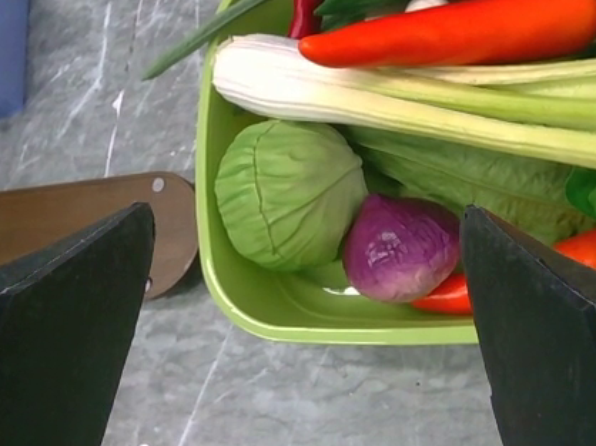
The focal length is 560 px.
Operator: How wide is the round cabbage from the gripper's point of view? Round it.
Robot: I'd say 9 cm.
Operator: What's the depth to the red onion? Round it.
Robot: 31 cm from the camera.
Operator: The round cabbage located at [285, 193] from the carrot located at [455, 30], distance? Round it.
Robot: Best guess: 13 cm.
Operator: For this image, determine the depth of the round cabbage. Round it.
Robot: I'd say 32 cm.
